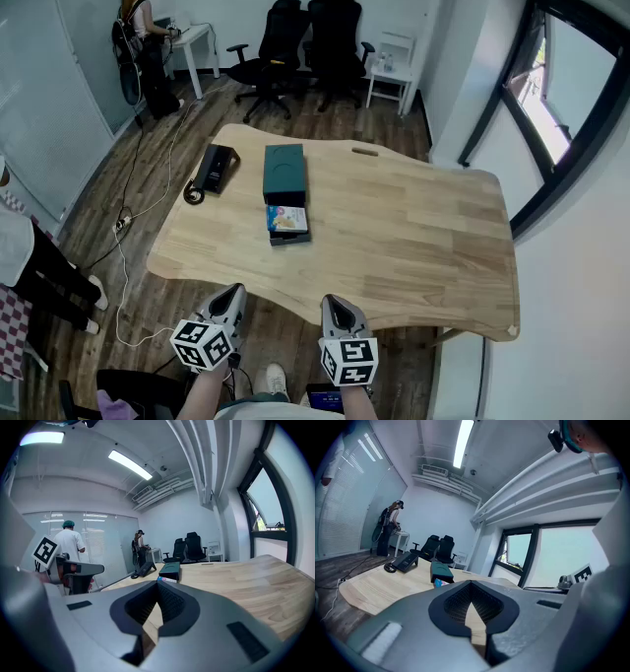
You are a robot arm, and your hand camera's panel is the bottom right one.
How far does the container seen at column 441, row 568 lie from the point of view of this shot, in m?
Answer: 0.580m
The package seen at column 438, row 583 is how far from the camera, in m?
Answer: 0.361m
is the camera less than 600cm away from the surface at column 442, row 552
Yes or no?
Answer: yes
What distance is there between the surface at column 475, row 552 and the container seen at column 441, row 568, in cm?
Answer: 209.8cm
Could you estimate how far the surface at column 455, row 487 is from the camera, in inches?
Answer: 84.6in
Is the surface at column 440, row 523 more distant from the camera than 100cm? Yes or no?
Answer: yes
